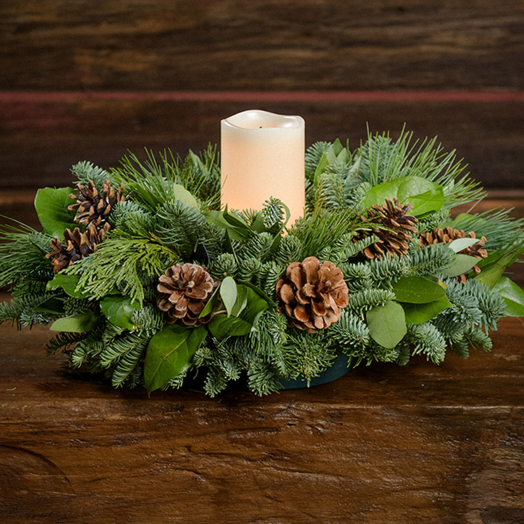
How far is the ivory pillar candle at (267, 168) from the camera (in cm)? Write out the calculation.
Endpoints: (287, 115), (287, 227)
Physical size: about 9.4 cm
Size in the image = 227 - 115 = 112 px
Focal length: about 1560 px
Depth = focal length * physical size / size in the image = 1560 * 9.4 / 112 = 130.9 cm
